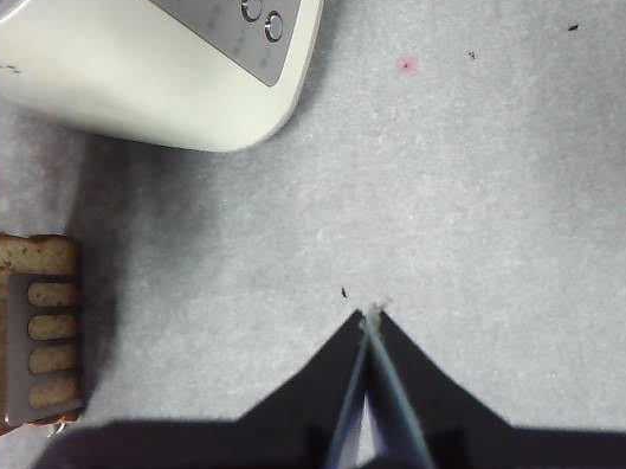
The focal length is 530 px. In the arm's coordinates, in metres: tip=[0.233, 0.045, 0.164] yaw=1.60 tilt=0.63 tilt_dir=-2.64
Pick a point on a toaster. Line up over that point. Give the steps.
Toaster: at (168, 65)
Spot straight below the gripper: (467, 319)
Gap right in the image ≈ -0.096 m
Gap up in the image ≈ 0.096 m
Image right, in the arm's axes = (cos(yaw), sin(yaw)) = (cos(1.60), sin(1.60)) = (-0.029, 1.000)
Image up, in the arm's axes = (-sin(yaw), cos(yaw)) = (-1.000, -0.029)
Move = gap right × image right + gap up × image up = -0.096 × (-0.029, 1.000) + 0.096 × (-1.000, -0.029) = (-0.093, -0.099) m
Target = tip + move = (0.233, 0.045) + (-0.093, -0.099) = (0.140, -0.054) m
Length of the move = √((-0.093)² + (-0.099)²) = 0.136 m
Lined up to begin with (within 0.02 m)? 0.136 ≥ 0.02, so no
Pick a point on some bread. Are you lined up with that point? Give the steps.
Bread: at (32, 256)
Spot straight below the gripper: (467, 319)
Gap right in the image ≈ -0.237 m
Gap up in the image ≈ 0.033 m
Image right, in the arm's axes = (cos(yaw), sin(yaw)) = (cos(1.60), sin(1.60)) = (-0.029, 1.000)
Image up, in the arm's axes = (-sin(yaw), cos(yaw)) = (-1.000, -0.029)
Move = gap right × image right + gap up × image up = -0.237 × (-0.029, 1.000) + 0.033 × (-1.000, -0.029) = (-0.026, -0.238) m
Target = tip + move = (0.233, 0.045) + (-0.026, -0.238) = (0.207, -0.193) m
Length of the move = √((-0.026)² + (-0.238)²) = 0.239 m
Lined up (within 0.02 m)? 0.239 ≥ 0.02, so no
